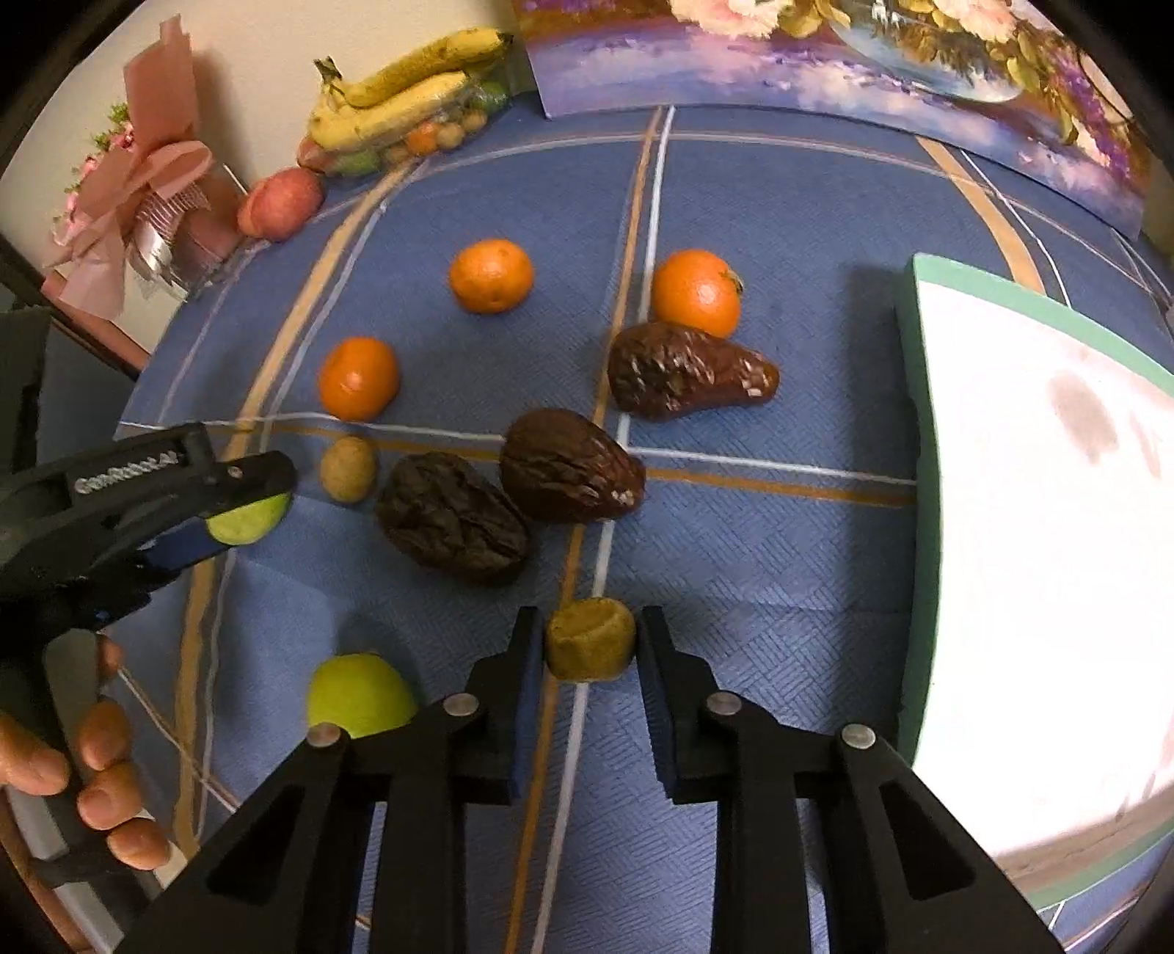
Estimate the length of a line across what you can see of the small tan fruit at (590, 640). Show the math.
True size ~ 2.2 cm
Opposite edges: (590, 598), (590, 680)
Size in pixels = 680 - 598 = 82 px
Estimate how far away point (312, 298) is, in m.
0.239
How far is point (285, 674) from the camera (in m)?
0.152
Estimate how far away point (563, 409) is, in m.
0.130
